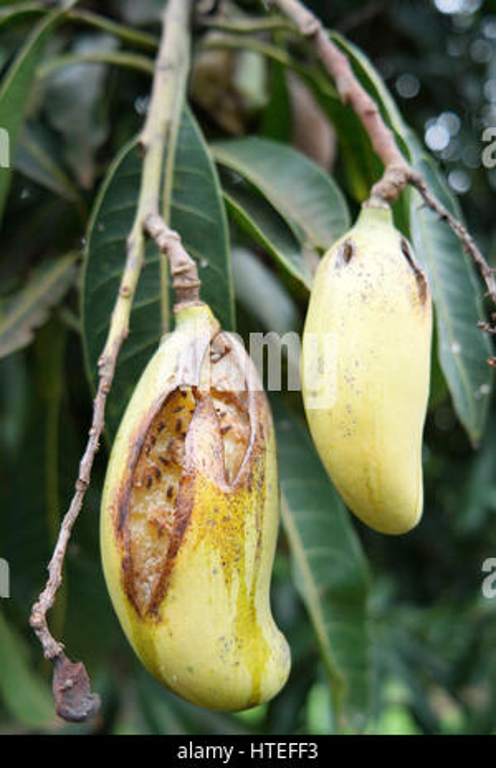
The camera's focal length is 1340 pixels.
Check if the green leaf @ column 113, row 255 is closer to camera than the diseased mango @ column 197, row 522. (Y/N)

N

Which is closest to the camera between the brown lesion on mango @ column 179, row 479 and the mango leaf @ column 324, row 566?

That would be the brown lesion on mango.

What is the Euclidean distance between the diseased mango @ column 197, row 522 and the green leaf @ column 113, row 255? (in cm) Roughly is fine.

roughly 15 cm

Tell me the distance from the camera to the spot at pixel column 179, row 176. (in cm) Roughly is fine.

48 cm, roughly.

